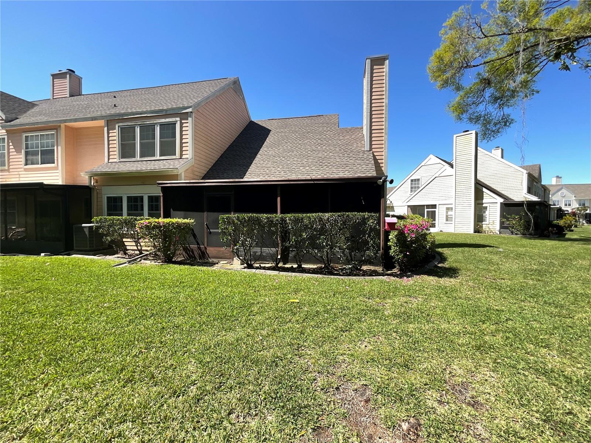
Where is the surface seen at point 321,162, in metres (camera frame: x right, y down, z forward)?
(1.03, -2.27, 8.80)

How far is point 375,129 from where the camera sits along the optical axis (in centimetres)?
890

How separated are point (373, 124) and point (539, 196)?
31829 mm

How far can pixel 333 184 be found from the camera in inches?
295

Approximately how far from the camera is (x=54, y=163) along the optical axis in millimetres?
10109

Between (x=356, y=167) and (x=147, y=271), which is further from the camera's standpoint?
(x=356, y=167)

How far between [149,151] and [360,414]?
11019 millimetres

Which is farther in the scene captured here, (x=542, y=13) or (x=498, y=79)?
(x=498, y=79)

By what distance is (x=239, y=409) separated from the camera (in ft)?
6.58

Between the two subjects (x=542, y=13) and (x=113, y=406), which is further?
(x=542, y=13)

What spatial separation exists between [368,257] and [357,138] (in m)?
6.02

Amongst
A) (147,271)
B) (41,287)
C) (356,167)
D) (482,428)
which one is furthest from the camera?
(356,167)

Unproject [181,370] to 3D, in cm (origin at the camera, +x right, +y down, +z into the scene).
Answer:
(-123, 161, 245)

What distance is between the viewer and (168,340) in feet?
9.88

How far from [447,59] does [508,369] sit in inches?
451

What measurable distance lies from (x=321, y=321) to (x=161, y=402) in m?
2.22

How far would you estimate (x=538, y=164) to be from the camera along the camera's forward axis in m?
32.0

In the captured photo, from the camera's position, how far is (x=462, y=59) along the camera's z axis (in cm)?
913

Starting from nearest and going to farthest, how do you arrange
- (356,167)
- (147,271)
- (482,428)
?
1. (482,428)
2. (147,271)
3. (356,167)

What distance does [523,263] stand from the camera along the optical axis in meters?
7.62

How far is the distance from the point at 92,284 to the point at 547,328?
28.0 feet

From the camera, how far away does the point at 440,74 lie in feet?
32.5

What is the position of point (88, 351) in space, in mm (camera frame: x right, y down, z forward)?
(-2504, 1575, 2738)
